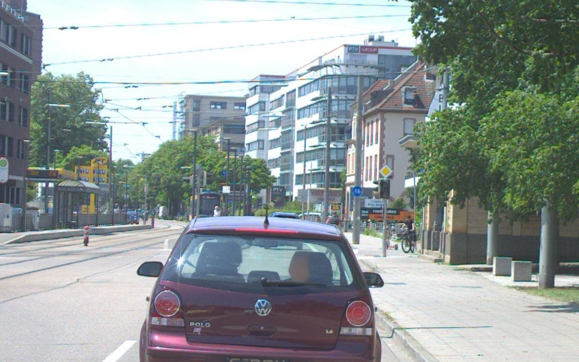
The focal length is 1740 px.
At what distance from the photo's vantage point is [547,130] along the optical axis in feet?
131

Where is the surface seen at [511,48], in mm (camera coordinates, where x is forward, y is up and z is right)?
(27579, 2082, 3502)

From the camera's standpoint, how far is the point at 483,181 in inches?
2018

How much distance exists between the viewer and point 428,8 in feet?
91.6

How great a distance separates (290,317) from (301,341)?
166 mm

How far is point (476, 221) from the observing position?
188 ft

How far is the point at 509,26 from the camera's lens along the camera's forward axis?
2883cm

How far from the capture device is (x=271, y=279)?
37.4ft

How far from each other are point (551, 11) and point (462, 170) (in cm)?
2552

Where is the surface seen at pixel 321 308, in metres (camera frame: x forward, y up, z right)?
(10.97, -0.80, 0.20)

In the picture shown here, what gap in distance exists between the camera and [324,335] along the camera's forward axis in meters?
10.9

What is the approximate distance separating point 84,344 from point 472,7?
10126 mm

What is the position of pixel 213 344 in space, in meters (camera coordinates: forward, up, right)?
(10.96, -1.03, -0.48)

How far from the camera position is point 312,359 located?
1086 centimetres

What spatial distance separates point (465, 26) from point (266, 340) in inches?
693

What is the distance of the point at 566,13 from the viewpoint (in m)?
28.1
